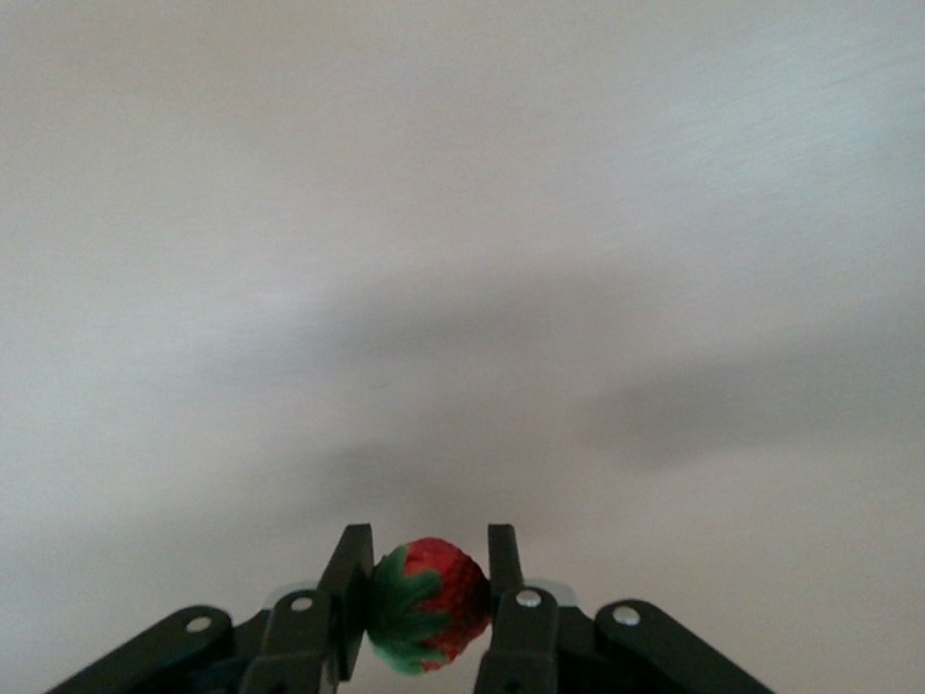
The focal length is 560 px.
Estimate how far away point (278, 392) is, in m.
0.267
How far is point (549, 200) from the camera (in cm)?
22.4
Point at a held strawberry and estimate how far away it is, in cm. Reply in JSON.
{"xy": [424, 606], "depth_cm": 13.1}
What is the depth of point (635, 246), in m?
0.221
